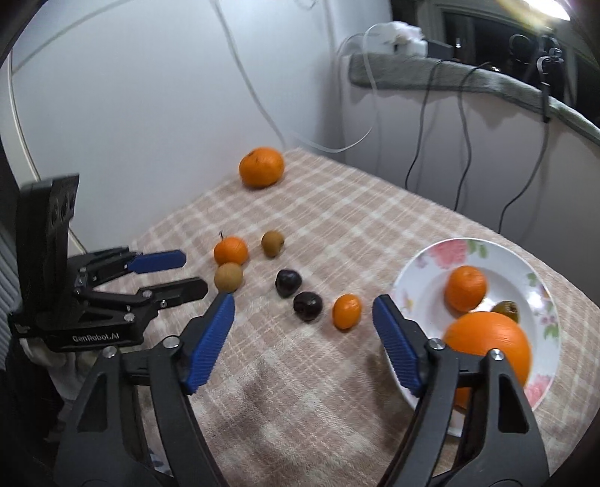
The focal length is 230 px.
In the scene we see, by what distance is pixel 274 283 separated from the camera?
222mm

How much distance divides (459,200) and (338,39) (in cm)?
45.0

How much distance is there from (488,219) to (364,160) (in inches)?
13.10

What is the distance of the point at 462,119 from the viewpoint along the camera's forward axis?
30.0 cm

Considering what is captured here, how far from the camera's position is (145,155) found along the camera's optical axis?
278 millimetres

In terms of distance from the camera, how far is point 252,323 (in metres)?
0.188

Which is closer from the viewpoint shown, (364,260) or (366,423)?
(366,423)

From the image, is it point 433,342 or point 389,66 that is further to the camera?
point 389,66

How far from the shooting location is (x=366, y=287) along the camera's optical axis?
0.662ft

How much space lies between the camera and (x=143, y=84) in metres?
0.219

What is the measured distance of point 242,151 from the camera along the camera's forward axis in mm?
397

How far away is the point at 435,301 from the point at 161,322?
0.854 ft

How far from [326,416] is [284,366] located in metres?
0.052

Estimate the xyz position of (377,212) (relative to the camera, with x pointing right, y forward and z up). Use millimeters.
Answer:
(93, 272, 29)

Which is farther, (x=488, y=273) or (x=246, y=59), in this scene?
(x=246, y=59)

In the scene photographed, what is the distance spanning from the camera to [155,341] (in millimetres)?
176

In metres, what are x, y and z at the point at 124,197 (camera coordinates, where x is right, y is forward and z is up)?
(-0.278, 0.280, 0.060)

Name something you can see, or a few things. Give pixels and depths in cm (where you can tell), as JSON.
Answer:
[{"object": "small mandarin", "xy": [346, 311], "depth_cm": 17.0}, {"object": "big orange", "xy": [261, 166], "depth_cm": 32.8}, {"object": "stemmed mandarin", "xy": [230, 251], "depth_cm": 22.4}, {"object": "small brownish fruit", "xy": [506, 309]}, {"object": "floral white plate", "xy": [525, 270]}]
